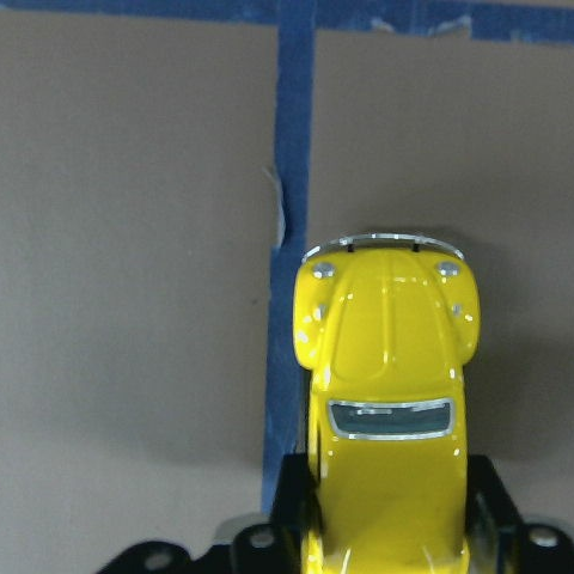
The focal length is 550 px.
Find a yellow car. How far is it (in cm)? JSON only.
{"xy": [388, 301], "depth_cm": 13.2}
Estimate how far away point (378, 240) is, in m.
0.154
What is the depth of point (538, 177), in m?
0.155
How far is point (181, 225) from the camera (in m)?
0.156
